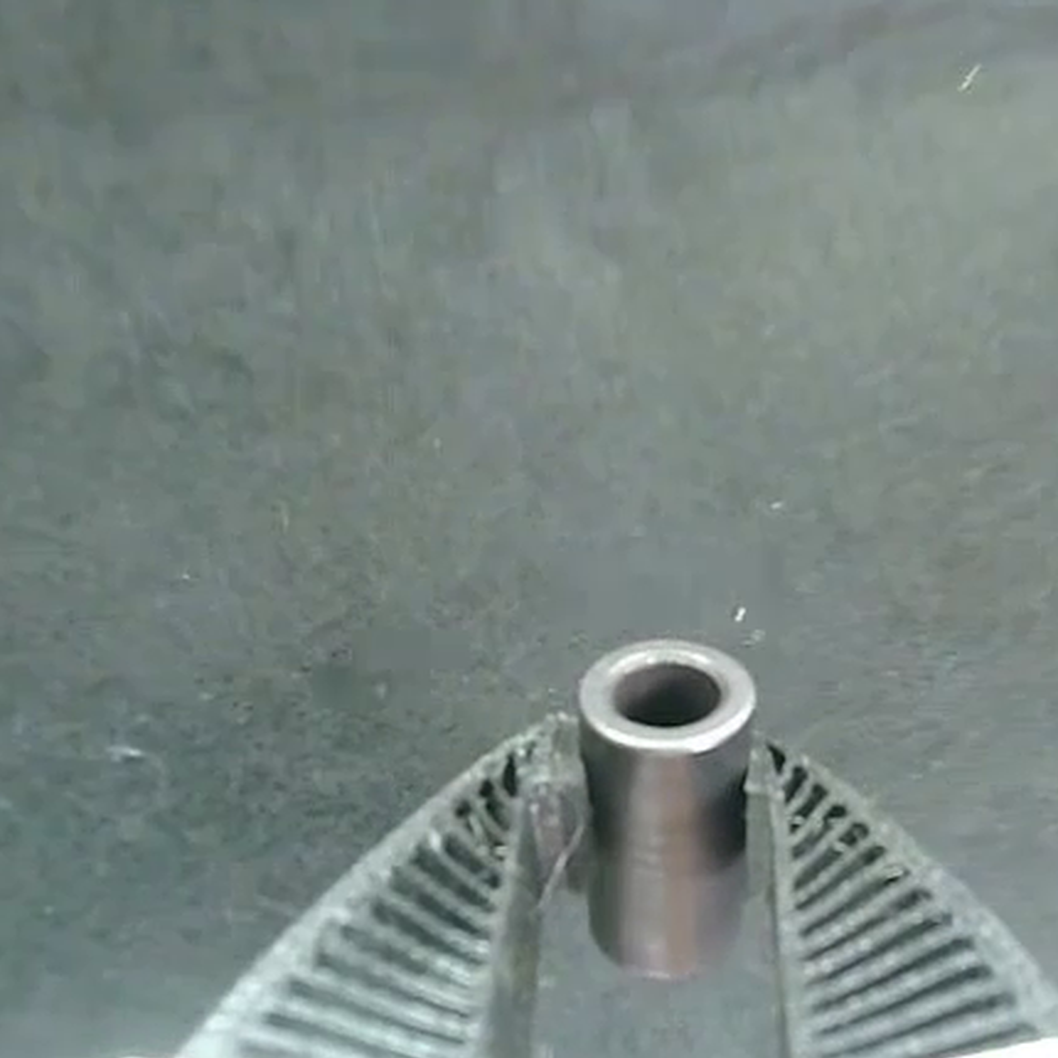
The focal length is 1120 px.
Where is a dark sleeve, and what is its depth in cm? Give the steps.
Pixel: (663, 837)
Edges: (668, 640), (668, 978)
Size in the image = 978 - 640 = 338 px
Actual size ~ 4.0 cm
Distance = focal length * actual size / size in the image = 1120 * 4.0 / 338 = 13.3 cm
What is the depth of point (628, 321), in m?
0.19
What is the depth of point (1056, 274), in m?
0.21
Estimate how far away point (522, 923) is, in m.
0.10
